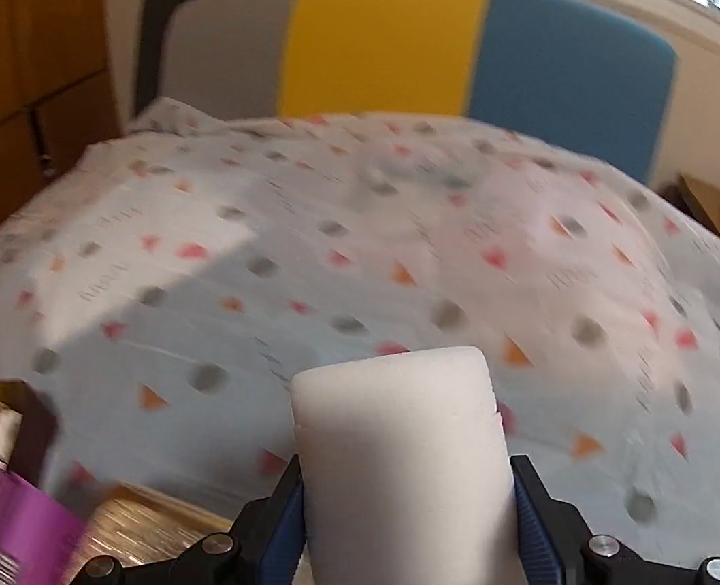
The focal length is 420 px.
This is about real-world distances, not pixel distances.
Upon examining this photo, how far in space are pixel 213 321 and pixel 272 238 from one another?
15.2cm

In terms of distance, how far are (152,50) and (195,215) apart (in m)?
0.786

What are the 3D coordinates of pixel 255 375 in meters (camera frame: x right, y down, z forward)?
(-0.092, 0.070, 0.353)

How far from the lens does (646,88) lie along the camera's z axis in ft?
1.902

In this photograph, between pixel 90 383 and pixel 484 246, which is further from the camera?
pixel 484 246

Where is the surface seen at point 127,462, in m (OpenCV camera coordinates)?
(-0.195, 0.130, 0.284)

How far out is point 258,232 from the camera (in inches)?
20.26

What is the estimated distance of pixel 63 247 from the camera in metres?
0.485

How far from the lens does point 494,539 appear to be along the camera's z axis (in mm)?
85

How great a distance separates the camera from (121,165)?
0.712 meters

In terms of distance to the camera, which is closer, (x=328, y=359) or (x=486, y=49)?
(x=328, y=359)

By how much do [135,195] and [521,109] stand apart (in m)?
0.651

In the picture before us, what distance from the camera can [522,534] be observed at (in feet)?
0.275

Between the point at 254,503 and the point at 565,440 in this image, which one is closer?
the point at 254,503

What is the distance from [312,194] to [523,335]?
1.231 ft

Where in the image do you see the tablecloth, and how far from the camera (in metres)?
(351,258), 0.506 metres

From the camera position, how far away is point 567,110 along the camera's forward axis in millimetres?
643

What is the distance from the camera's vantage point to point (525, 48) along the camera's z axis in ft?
2.056
